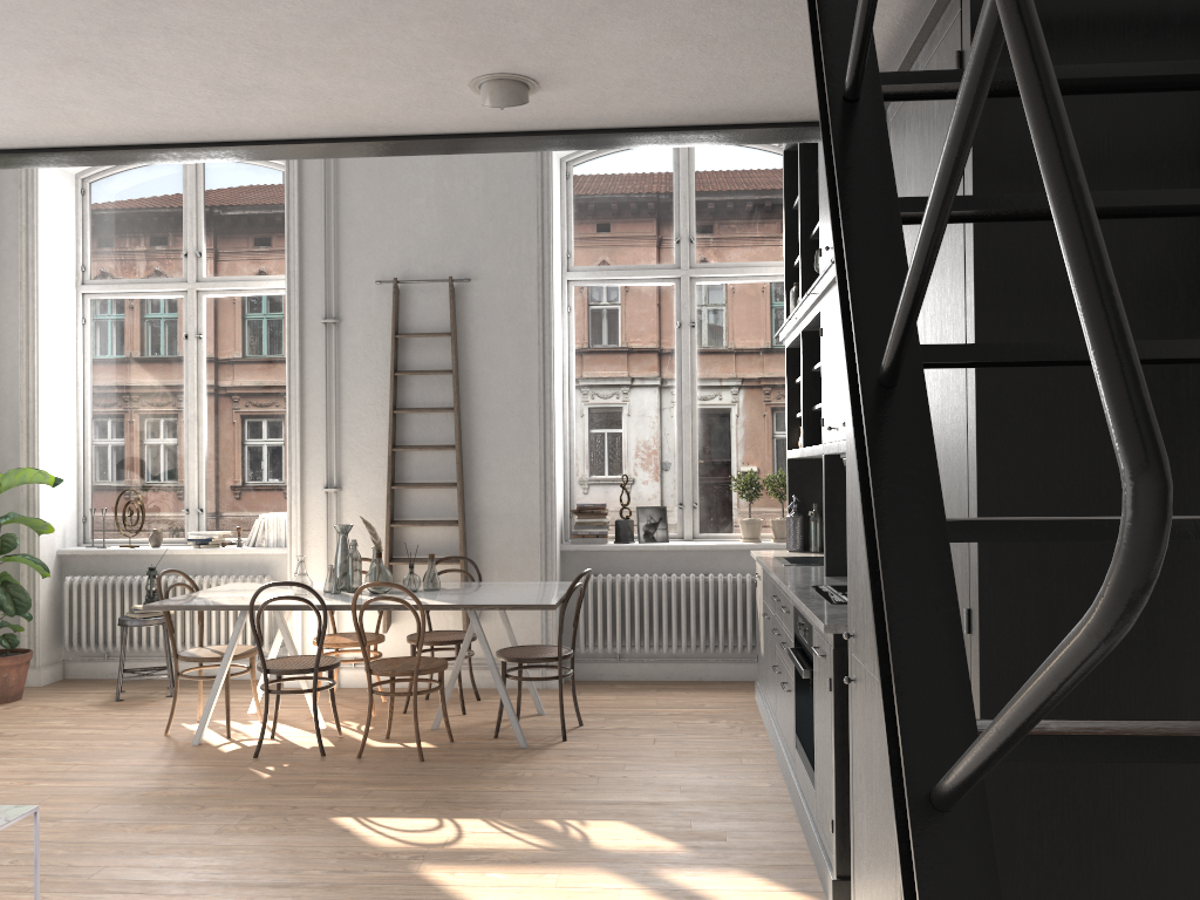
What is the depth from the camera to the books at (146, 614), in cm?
701.4
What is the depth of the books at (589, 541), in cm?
735.2
